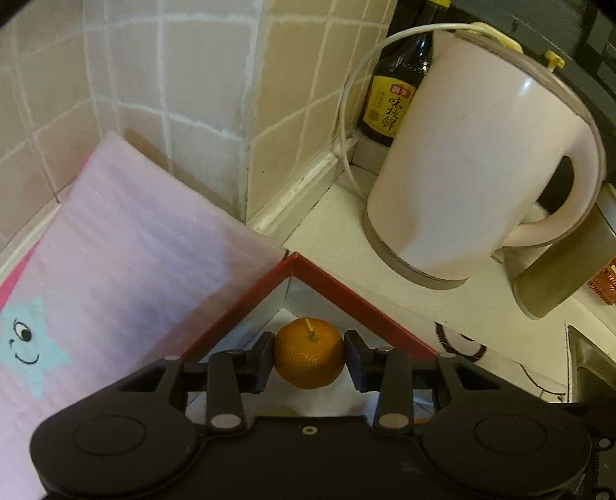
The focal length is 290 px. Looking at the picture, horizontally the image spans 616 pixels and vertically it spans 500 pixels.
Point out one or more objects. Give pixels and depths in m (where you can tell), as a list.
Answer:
- pale pink electric kettle (477, 165): 0.186 m
- blue smiling star (40, 346)
- white cord (342, 117)
- yellow label (397, 85): 0.291 m
- pale stem stub (310, 325): 0.135 m

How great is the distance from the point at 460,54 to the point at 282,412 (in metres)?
0.29

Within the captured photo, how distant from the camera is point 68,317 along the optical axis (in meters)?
0.16

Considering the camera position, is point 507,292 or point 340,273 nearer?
point 340,273

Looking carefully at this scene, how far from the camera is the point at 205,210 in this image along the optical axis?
0.604 feet

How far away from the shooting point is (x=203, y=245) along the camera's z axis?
19.2cm

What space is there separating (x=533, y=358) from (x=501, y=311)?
0.08 m

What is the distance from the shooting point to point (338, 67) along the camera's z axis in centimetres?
20.5

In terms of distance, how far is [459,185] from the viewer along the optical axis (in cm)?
20.6

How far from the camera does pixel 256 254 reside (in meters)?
0.20

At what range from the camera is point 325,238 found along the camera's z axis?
12.03 inches

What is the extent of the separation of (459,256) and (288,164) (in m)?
0.18

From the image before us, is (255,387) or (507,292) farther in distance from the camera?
(507,292)

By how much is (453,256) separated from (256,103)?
22.2 centimetres

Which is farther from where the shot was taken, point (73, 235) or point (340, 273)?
point (340, 273)

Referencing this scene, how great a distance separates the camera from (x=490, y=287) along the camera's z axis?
315 mm

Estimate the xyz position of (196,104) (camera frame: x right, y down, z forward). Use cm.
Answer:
(-7.2, -10.5, 15.2)

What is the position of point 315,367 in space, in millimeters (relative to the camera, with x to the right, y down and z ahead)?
(3, 45, 126)
